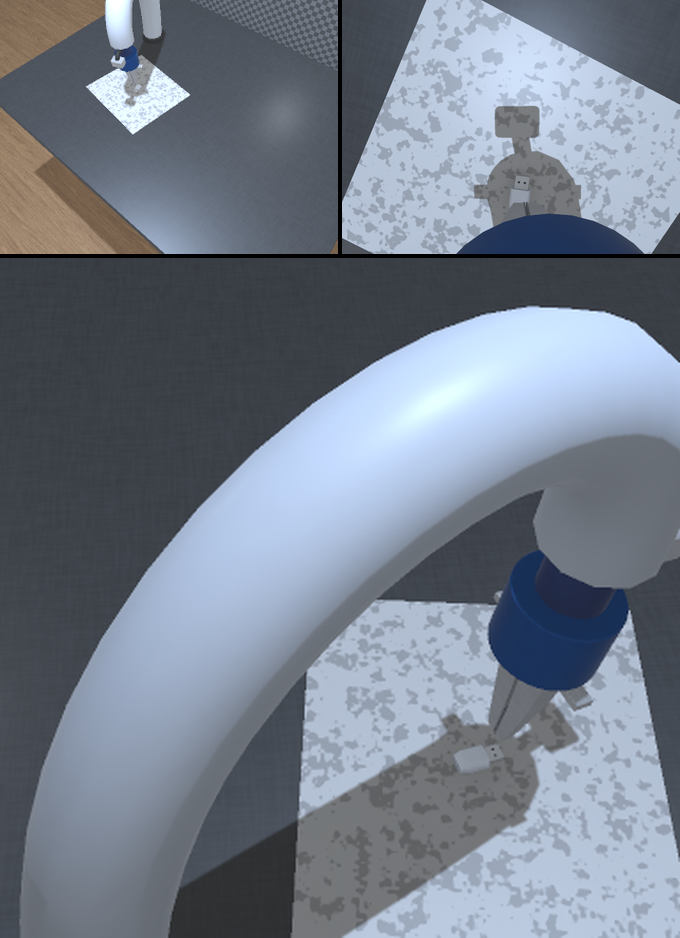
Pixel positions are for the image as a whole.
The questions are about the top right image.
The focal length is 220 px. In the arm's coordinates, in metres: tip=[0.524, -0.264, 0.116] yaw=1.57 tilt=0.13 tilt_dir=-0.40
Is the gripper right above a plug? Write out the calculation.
Plug: at (520, 190)
Spot straight below the gripper: (524, 187)
Offset right in the picture: about -0.004 m
Offset up in the picture: about -0.002 m
Picture right, in the arm's axes = (cos(yaw), sin(yaw)) = (cos(1.57), sin(1.57)) = (0.001, 1.000)
Picture up, in the arm's axes = (-sin(yaw), cos(yaw)) = (-1.000, 0.001)
Move = offset right * picture right + offset up * picture up = -0.004 * (0.001, 1.000) + (-0.002) * (-1.000, 0.001) = (0.002, -0.004) m
Goal = tip + move = (0.524, -0.264) + (0.002, -0.004) = (0.526, -0.268) m
Length of the move = sqrt(0.002^2 + (-0.004)^2) = 0.004 m
Lined up (within 0.02 m)? 0.004 < 0.02, so yes
